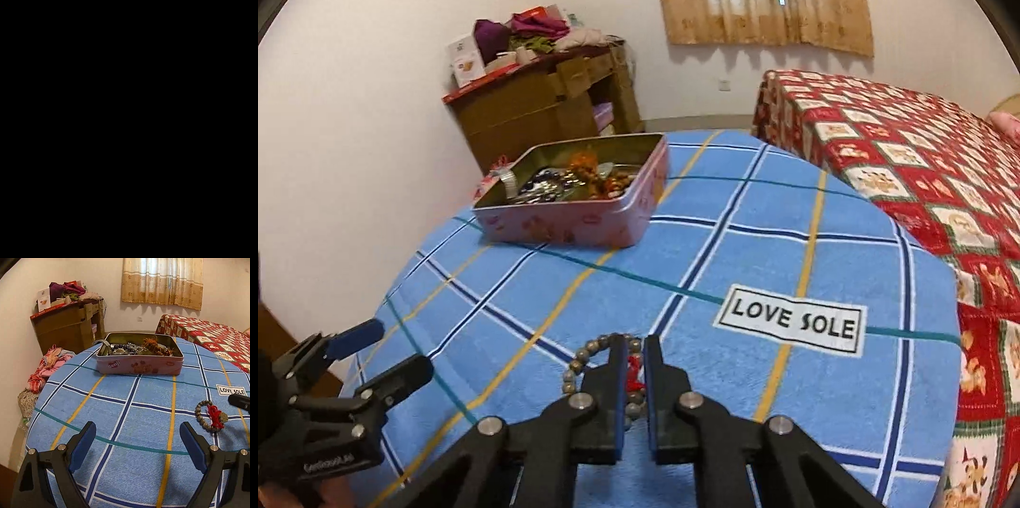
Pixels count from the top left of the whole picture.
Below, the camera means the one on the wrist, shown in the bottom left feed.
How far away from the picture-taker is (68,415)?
18.1 centimetres

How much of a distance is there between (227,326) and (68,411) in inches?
82.94

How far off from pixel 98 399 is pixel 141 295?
82.70 inches

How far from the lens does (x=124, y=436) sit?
0.155 meters

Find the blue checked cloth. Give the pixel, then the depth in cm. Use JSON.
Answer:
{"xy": [117, 421], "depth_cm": 17.6}

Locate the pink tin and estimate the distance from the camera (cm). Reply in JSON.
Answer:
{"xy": [140, 367], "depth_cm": 25.7}

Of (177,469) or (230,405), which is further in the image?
(230,405)

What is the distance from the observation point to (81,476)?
4.15 inches

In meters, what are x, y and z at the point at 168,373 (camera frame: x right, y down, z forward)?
(0.099, -0.023, 0.259)

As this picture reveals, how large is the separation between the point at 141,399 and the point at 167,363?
103 millimetres

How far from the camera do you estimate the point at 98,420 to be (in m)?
0.177

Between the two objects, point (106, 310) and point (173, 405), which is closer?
point (173, 405)

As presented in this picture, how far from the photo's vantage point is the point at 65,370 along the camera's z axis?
28.5 cm

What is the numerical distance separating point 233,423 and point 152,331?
7.482 ft

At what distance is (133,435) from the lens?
0.513 ft

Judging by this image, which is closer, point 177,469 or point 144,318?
point 177,469

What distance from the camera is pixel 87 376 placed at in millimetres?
265

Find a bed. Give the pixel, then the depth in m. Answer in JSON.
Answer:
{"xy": [232, 344], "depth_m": 0.465}

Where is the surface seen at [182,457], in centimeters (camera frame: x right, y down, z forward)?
(7.3, 9.8, 11.8)

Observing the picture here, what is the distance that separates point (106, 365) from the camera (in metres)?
0.260

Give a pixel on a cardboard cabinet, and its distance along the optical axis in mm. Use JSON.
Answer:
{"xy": [65, 323], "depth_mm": 940}
